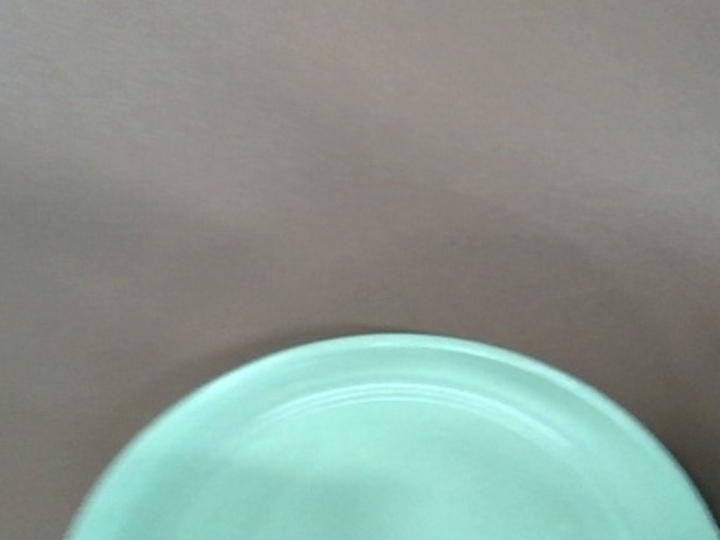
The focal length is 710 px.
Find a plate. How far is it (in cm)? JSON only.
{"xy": [382, 458], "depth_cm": 21.4}
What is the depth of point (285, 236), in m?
0.210
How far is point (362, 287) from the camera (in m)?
0.212
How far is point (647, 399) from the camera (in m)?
0.218
